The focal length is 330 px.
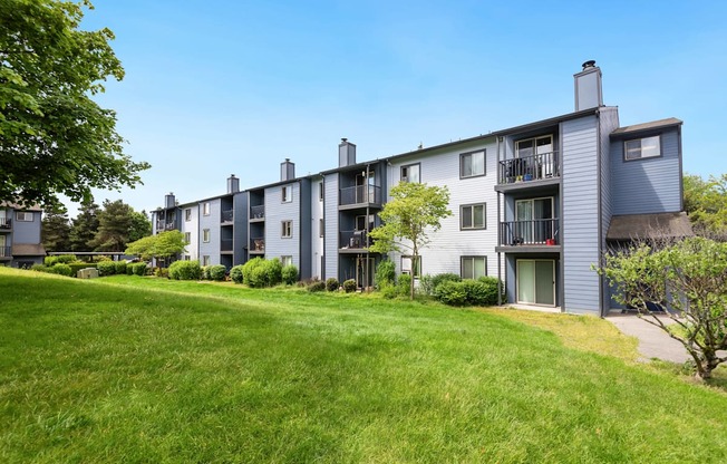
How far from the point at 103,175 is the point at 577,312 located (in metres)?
16.1

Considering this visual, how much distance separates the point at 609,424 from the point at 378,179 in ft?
56.5

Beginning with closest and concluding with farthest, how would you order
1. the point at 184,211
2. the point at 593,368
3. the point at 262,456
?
the point at 262,456 < the point at 593,368 < the point at 184,211

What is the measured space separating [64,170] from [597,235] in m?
16.1

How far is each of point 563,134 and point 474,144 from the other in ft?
13.4

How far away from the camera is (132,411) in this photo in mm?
3070

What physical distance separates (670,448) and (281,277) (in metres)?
21.6

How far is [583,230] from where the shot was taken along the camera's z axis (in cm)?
1268

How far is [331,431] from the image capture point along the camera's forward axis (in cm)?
310

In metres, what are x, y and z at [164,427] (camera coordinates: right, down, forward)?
(-1.74, 1.71, 2.88)

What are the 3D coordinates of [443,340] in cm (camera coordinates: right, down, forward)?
(155, 211, 641)

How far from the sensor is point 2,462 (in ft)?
7.73

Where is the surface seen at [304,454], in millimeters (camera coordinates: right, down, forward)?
(-489, 1858, 2754)

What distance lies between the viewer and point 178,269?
28.9 m

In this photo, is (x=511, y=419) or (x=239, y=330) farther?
(x=239, y=330)

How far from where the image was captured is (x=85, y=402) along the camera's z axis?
3178 millimetres

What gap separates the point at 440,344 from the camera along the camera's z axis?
20.1 feet

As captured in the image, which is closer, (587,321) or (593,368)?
(593,368)

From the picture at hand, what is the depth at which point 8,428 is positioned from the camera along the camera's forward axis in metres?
2.71

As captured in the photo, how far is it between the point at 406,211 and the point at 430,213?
1.18 metres

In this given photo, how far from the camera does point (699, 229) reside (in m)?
11.0

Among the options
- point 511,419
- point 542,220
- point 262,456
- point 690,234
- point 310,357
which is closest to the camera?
point 262,456

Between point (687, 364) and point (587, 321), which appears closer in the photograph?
point (687, 364)
